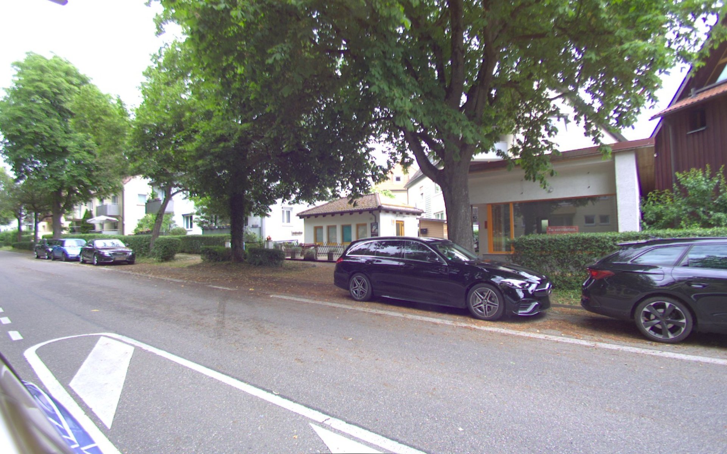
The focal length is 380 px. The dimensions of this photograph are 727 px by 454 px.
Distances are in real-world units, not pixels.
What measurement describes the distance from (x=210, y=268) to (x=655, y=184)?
18.6 metres

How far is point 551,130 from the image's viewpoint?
30.6 feet

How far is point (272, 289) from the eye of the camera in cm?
1041

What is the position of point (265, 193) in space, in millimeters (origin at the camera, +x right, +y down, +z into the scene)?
(-4629, -1558, 18982)

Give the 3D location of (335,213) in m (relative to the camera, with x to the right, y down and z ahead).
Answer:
(-1.35, -0.70, 22.39)

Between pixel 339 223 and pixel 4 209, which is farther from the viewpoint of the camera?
pixel 4 209

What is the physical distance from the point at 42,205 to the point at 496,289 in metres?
47.8

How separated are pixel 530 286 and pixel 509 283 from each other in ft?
1.37

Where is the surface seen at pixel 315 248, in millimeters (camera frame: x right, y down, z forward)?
(-2234, 1163, 20092)

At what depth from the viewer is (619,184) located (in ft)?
38.8

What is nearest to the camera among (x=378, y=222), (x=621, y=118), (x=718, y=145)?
(x=621, y=118)

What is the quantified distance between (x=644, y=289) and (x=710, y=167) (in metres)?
10.9

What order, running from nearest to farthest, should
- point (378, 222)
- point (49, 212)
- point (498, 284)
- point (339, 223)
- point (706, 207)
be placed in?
point (498, 284) < point (706, 207) < point (378, 222) < point (339, 223) < point (49, 212)

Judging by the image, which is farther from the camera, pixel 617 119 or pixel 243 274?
pixel 243 274

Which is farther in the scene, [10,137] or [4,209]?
[4,209]

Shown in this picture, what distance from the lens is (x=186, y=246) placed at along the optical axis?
28.0 metres

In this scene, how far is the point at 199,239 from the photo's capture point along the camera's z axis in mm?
26838

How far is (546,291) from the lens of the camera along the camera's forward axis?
655 centimetres

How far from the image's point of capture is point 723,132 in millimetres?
12167

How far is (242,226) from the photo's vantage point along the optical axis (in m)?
17.0

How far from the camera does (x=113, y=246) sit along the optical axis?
21098mm

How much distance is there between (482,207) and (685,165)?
7.01m

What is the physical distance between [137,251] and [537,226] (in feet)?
75.2
